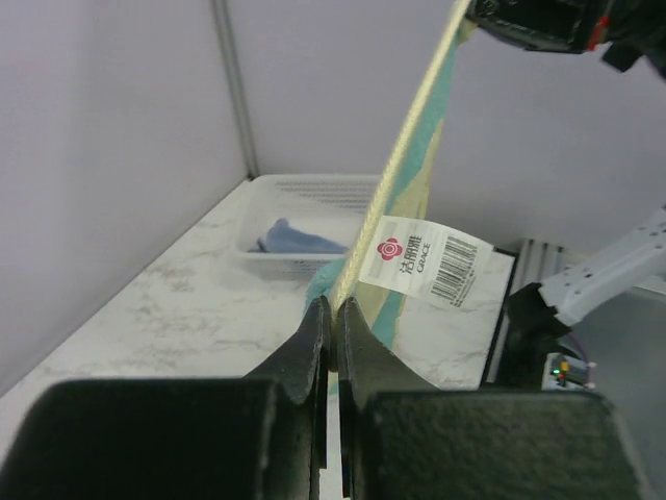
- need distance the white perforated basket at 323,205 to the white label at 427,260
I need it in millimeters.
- Somewhere around 841 mm.
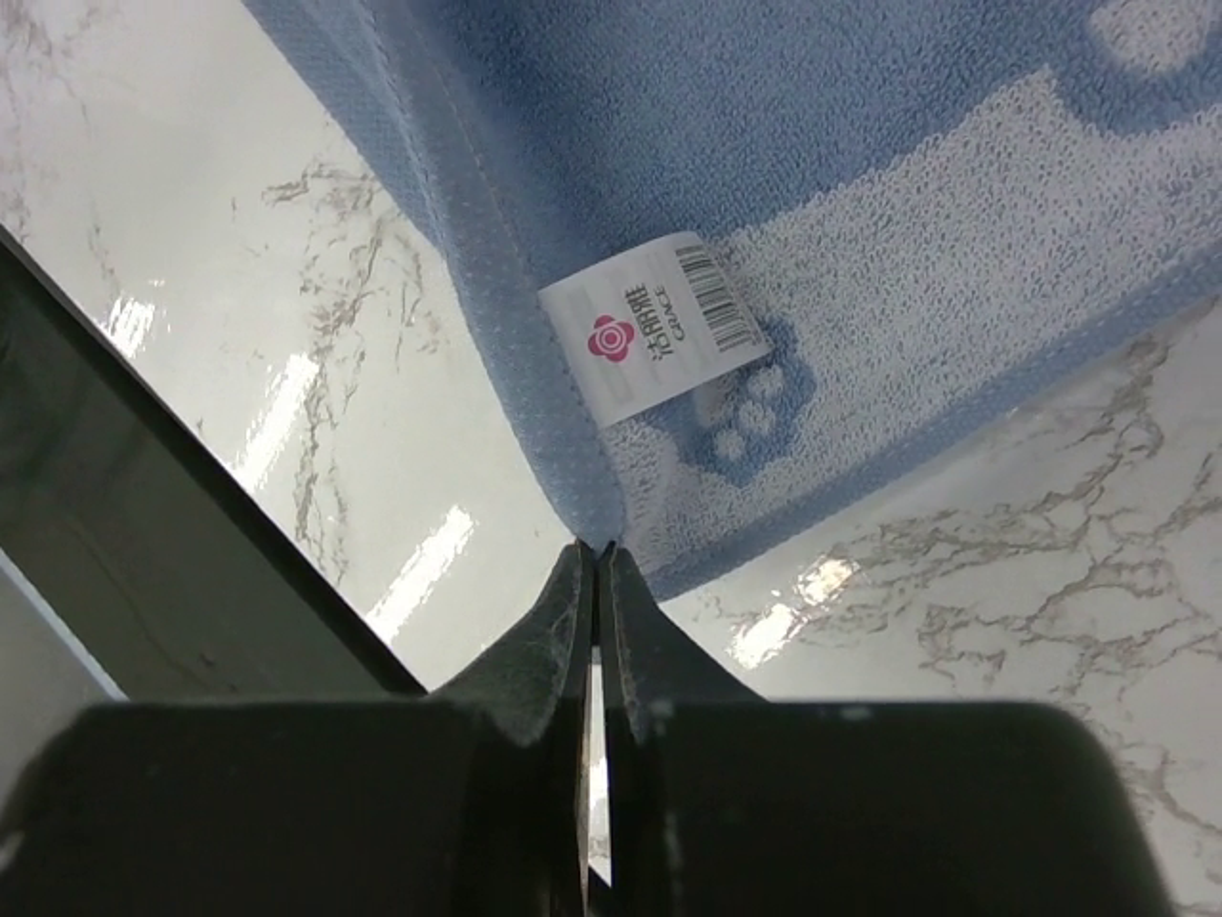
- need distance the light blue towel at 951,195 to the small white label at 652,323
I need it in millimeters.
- Somewhere around 64 mm.
